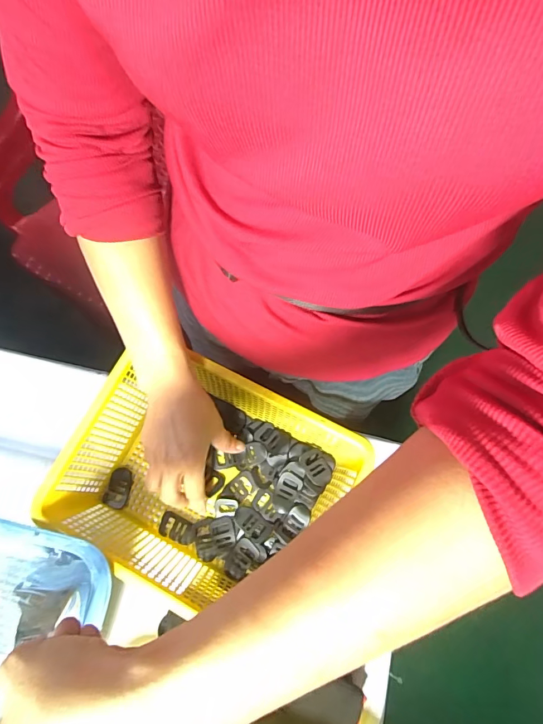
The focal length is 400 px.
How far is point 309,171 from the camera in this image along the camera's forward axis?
0.186 meters

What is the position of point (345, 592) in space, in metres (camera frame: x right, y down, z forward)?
(0.026, 0.080, 0.138)

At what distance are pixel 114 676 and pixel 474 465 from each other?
5.97 inches

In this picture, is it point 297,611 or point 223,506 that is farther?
point 223,506

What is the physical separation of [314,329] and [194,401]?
132 mm

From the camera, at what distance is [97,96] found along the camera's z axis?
25.0 centimetres

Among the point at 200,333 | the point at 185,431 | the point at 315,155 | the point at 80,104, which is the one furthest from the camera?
the point at 200,333

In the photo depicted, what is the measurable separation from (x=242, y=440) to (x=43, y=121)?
1.063 ft

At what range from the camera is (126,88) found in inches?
10.06

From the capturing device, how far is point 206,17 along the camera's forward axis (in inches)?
5.44

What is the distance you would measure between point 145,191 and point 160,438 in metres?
0.211

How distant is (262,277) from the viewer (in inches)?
11.27

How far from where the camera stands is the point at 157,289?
32.9cm

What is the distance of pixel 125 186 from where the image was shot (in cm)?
29.4

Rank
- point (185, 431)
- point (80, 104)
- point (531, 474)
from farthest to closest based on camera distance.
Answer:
1. point (185, 431)
2. point (80, 104)
3. point (531, 474)

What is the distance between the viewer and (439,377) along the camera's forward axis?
0.647 feet

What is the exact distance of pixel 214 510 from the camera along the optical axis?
44.0 centimetres

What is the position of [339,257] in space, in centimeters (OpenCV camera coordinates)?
(4.2, -6.5, 24.9)

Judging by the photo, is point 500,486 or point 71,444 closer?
point 500,486

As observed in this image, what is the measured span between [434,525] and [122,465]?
39.6 cm

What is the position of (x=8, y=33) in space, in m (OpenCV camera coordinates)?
(-0.146, -0.183, 0.222)

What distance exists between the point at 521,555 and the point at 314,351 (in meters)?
0.216

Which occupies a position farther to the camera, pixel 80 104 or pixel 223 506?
pixel 223 506
